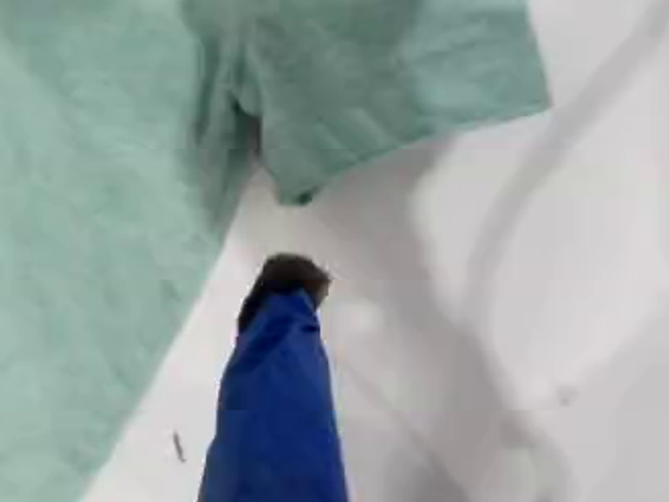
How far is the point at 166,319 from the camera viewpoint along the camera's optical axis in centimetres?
32.8

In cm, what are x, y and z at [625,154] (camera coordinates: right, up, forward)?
(7.7, 2.5, 28.0)

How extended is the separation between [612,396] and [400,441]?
0.211 ft

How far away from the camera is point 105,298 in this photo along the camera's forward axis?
1.090 ft

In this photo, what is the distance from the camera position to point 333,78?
0.943 ft

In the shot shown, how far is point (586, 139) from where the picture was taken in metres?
0.282

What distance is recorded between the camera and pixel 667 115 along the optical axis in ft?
0.904

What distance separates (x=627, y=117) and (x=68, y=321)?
188 millimetres

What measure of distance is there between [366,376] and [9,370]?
132 mm

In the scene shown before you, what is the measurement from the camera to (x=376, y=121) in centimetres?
28.8

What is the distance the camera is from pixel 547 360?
0.296 meters

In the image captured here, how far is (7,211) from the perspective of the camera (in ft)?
1.086

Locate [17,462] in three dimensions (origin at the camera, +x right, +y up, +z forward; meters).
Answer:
(-0.117, -0.078, 0.357)

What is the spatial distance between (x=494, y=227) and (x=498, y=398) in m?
0.052

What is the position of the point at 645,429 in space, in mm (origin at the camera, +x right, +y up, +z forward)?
(88, -51, 293)

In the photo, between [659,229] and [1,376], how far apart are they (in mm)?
224

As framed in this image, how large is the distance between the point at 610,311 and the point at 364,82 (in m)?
0.094

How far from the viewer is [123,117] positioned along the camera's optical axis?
0.312 m
